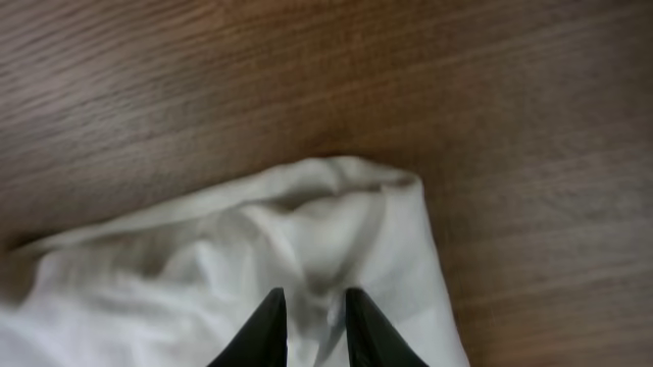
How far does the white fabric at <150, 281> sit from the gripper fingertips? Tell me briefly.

7.8 cm, roughly.

